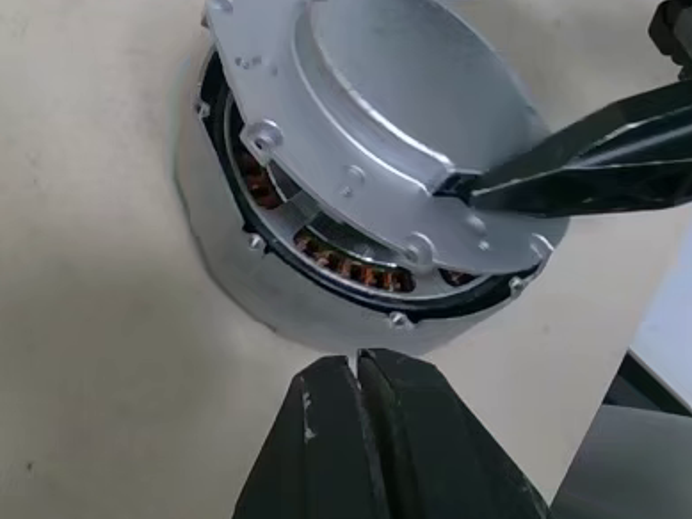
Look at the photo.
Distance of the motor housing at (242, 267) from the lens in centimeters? About 14.7 cm
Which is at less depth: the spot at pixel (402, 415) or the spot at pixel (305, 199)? The spot at pixel (402, 415)
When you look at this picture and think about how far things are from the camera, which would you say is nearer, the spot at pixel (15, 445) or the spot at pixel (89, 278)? The spot at pixel (15, 445)
